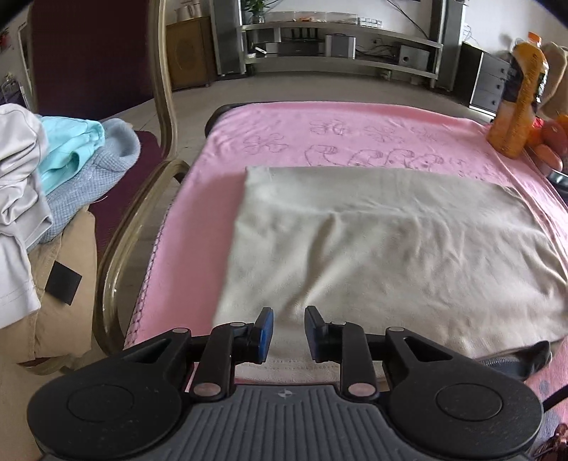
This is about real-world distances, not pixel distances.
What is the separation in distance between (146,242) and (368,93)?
1837 millimetres

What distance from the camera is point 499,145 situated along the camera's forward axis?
1.250ft

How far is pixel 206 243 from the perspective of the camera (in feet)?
0.81

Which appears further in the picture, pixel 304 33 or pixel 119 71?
pixel 304 33

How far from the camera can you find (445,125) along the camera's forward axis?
0.43 meters

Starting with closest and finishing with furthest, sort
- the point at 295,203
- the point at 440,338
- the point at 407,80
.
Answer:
the point at 440,338, the point at 295,203, the point at 407,80

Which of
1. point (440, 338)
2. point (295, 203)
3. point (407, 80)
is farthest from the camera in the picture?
point (407, 80)

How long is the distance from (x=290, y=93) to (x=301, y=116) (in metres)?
1.38

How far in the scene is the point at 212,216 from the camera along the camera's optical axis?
271mm

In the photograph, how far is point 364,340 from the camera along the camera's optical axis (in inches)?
3.43

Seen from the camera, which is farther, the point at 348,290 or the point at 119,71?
the point at 119,71

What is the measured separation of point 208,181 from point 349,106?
1.030 ft

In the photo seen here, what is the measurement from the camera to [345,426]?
0.05 metres

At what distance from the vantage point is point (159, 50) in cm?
28.6

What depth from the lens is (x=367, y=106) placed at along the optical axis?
17.42 inches

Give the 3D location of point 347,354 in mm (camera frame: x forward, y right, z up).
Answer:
(78, 19, -33)

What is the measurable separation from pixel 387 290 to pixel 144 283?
21.3cm

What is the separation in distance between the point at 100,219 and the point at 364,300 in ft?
0.85

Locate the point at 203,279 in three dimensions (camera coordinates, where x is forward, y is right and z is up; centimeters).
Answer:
(22.2, -7.2, -2.6)

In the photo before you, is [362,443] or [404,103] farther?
[404,103]

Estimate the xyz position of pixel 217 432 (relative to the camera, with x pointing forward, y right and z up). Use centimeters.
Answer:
(4.5, -1.5, -3.8)

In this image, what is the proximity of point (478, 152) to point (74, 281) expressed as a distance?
1.949ft

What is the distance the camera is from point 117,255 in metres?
0.22
